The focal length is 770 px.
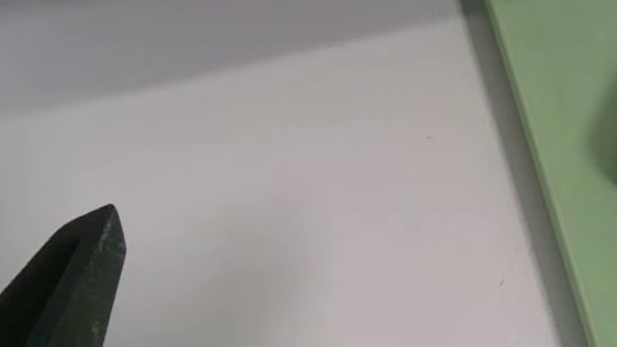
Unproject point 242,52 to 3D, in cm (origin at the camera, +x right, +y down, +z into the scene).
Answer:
(-2.5, -4.6, 30.7)

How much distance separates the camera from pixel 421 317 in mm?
269

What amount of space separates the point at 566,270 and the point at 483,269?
0.029 m

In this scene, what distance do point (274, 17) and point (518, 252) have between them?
13.2 cm

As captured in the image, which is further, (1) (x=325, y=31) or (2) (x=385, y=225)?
(1) (x=325, y=31)

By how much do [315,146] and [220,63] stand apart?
0.051 m

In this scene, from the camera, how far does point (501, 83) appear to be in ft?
0.974

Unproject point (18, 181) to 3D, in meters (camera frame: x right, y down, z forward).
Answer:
(-0.109, 0.004, 0.294)

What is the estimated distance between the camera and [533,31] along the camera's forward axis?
0.300 meters

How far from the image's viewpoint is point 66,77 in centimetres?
30.7

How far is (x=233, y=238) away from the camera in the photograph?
0.926 ft

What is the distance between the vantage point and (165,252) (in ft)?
0.924

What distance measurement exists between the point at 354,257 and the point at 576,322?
0.083m

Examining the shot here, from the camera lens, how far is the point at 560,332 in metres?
0.265

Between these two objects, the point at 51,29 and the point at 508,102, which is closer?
the point at 508,102

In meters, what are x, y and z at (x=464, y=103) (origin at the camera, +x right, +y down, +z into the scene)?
(0.060, -0.026, 0.295)

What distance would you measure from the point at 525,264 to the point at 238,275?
104mm

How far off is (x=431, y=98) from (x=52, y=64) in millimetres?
148

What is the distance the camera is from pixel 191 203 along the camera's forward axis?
0.944 ft

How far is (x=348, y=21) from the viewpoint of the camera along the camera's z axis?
0.309 m
